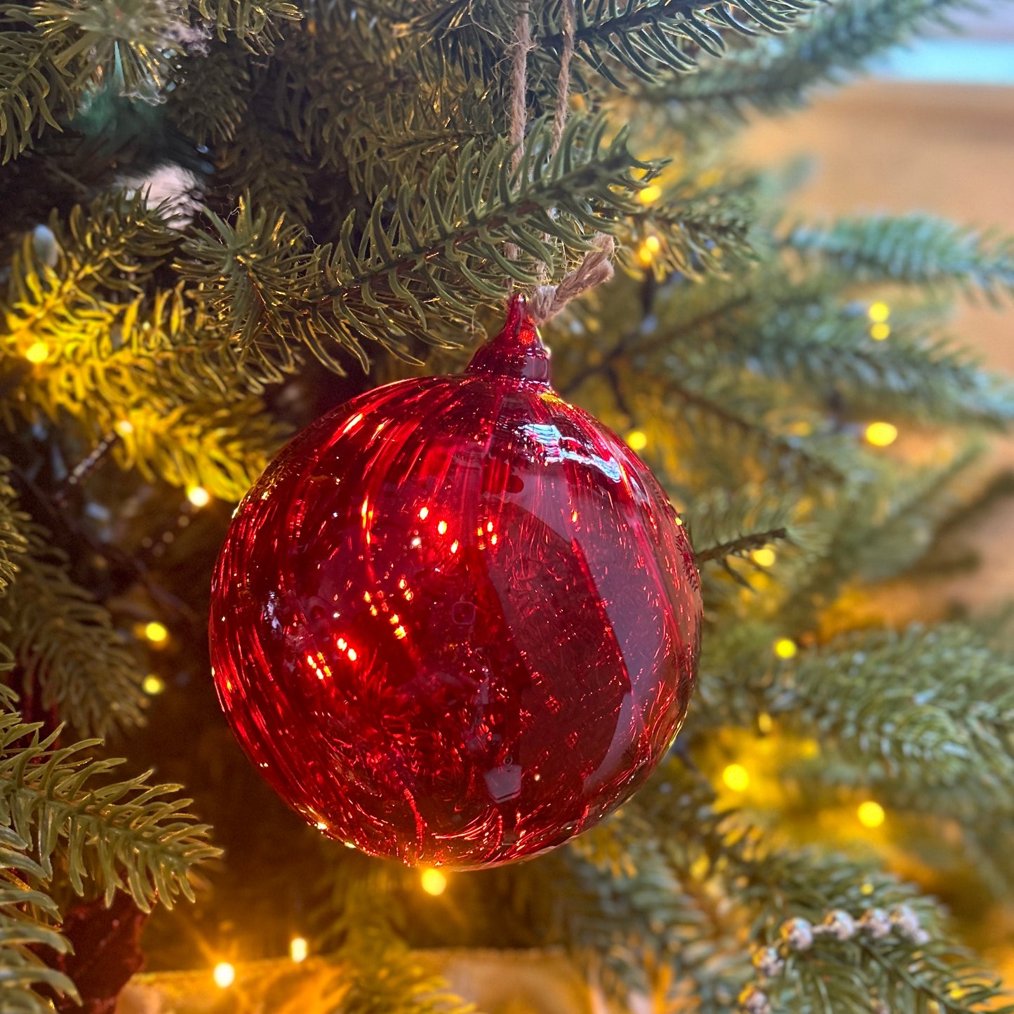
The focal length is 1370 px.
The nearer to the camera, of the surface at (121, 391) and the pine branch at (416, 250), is the pine branch at (416, 250).
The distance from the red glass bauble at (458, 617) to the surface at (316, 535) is 1.4 inches.
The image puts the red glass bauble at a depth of 10.6 inches.
